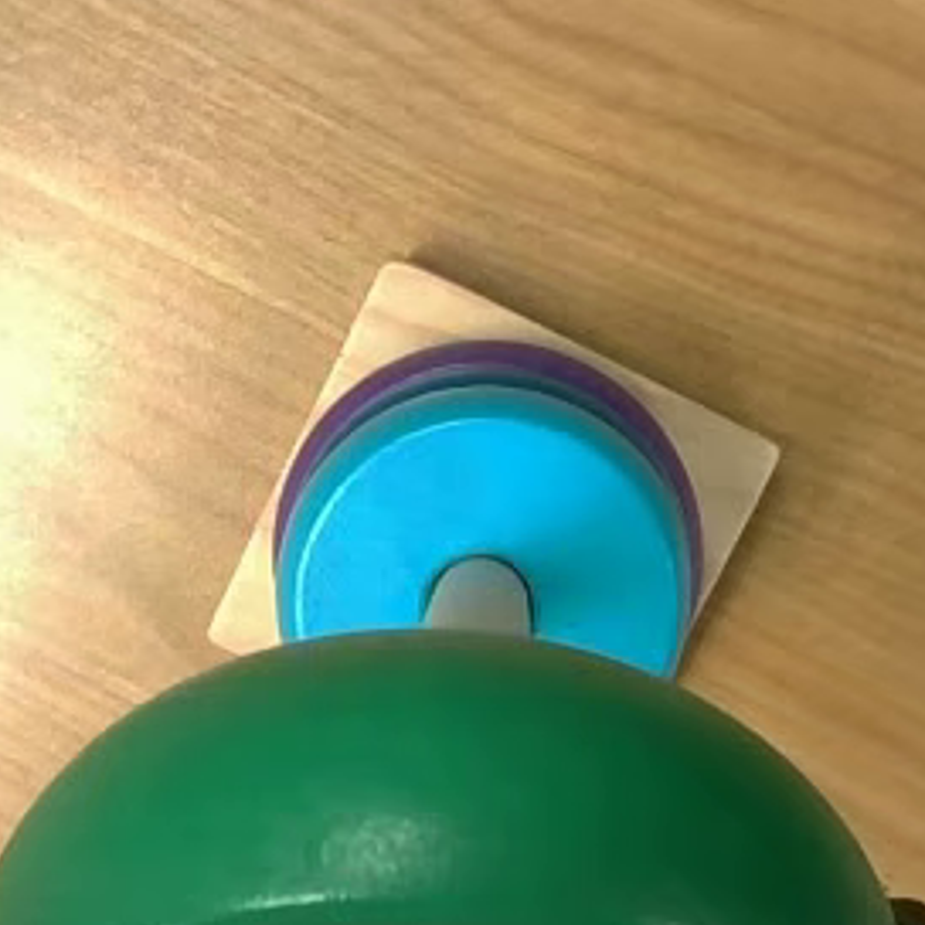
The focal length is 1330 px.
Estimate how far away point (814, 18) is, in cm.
25.7
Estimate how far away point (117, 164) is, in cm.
26.7
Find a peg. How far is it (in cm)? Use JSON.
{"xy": [477, 593], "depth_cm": 18.3}
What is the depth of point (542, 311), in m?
0.267
